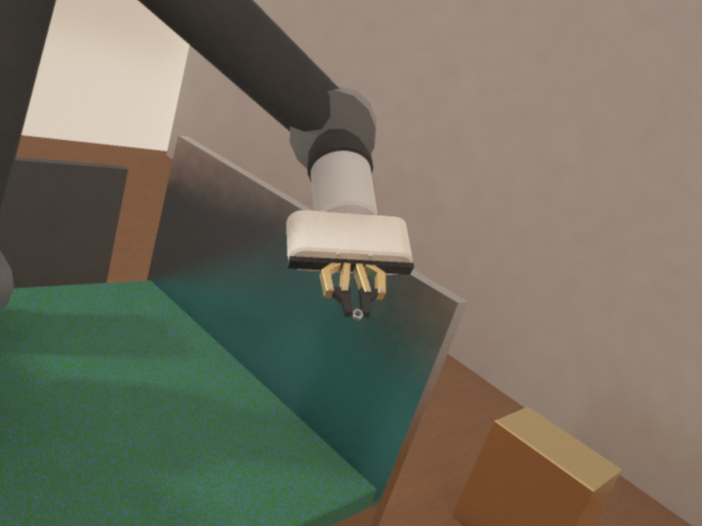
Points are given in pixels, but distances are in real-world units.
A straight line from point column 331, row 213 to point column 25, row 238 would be 738 mm long.
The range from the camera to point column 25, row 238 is 1130 mm.
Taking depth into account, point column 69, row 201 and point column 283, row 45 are 684 mm apart.
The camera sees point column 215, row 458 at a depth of 738 mm.
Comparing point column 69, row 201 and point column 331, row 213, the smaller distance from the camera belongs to point column 331, row 213.
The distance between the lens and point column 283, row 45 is 655 mm.
